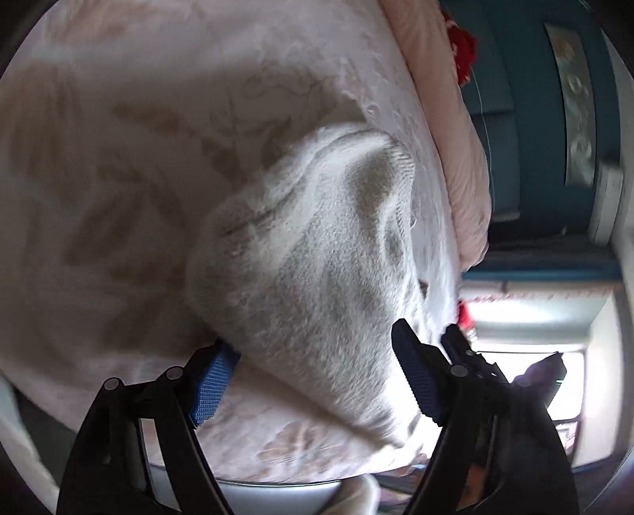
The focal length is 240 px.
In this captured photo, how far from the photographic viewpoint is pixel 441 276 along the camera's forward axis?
66.7cm

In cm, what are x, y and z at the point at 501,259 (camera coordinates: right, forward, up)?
(166.5, 172.5, -0.8)

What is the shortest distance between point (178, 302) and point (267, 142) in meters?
0.090

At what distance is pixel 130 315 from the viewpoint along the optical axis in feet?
0.210

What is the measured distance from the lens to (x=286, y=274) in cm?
10.1

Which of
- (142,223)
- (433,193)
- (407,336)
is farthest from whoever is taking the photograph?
(433,193)

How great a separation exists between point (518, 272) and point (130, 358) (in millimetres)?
2409

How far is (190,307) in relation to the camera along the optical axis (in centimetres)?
8.5

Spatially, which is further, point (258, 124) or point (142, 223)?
point (258, 124)

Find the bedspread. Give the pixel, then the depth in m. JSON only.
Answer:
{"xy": [118, 158], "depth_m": 0.057}

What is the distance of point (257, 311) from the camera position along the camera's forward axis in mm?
91

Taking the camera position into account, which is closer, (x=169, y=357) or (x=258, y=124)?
(x=169, y=357)

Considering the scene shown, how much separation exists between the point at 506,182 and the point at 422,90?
4.597 ft

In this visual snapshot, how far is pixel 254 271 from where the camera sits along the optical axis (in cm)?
8.8

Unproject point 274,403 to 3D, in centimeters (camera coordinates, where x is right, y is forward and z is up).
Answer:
(-2.4, 12.4, -8.6)

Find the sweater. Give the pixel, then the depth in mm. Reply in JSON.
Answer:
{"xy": [300, 258], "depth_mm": 106}

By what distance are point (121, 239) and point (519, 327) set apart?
3001 millimetres

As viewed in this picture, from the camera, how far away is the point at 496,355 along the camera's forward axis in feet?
6.457

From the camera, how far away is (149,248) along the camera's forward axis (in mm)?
70
